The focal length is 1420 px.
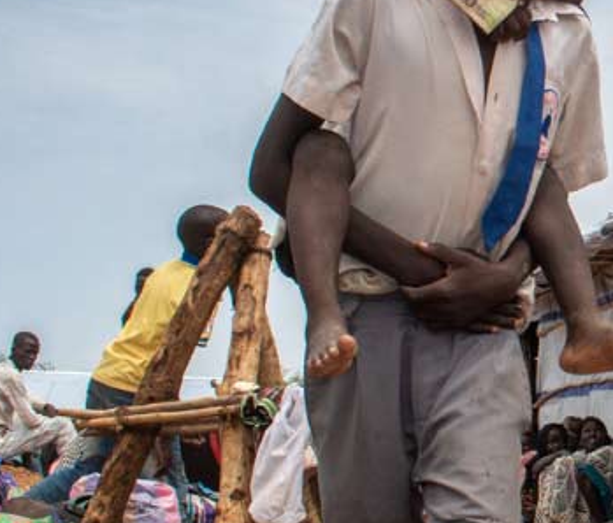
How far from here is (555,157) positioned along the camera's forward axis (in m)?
2.61

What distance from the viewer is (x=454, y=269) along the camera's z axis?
2384mm

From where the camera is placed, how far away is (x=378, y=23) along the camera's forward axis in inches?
95.6

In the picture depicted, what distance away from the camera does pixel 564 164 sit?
8.59 feet

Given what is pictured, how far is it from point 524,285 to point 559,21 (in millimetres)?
479

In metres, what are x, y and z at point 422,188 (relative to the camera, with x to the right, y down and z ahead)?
(0.20, -0.13, 2.43)

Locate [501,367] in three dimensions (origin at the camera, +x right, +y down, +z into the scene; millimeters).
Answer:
(330, 180, 2402)

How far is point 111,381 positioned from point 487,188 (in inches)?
187

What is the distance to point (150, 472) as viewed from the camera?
6405 mm

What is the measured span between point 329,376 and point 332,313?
109 mm

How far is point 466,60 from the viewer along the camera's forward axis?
2434 millimetres

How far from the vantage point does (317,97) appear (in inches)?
94.5

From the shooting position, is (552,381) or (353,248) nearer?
(353,248)

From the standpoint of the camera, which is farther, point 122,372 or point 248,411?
point 122,372

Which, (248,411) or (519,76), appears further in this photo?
(248,411)

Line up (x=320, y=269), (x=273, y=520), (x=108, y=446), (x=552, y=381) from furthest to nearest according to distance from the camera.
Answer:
(x=552, y=381)
(x=108, y=446)
(x=273, y=520)
(x=320, y=269)

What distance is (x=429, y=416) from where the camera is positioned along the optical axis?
2.36 m

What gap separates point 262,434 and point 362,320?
3.00 meters

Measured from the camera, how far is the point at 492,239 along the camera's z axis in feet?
8.10

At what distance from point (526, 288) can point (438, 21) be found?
0.50 m

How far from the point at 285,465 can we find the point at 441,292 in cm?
284

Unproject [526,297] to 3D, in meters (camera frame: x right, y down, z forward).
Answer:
(0.39, 0.06, 2.52)

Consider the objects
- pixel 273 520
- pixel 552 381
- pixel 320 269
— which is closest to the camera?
pixel 320 269
